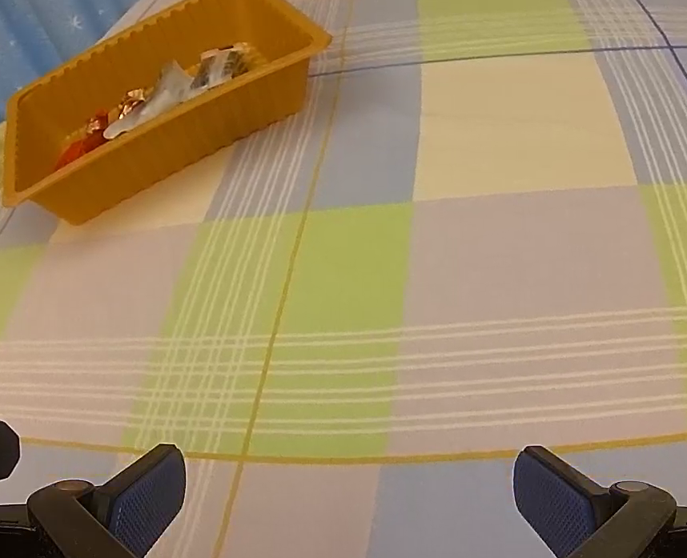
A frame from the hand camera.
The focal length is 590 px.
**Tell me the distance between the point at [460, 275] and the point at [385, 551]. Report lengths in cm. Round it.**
Approx. 16 cm

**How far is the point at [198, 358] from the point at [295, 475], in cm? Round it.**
Approx. 10 cm

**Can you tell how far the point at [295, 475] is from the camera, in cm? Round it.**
Approx. 28 cm

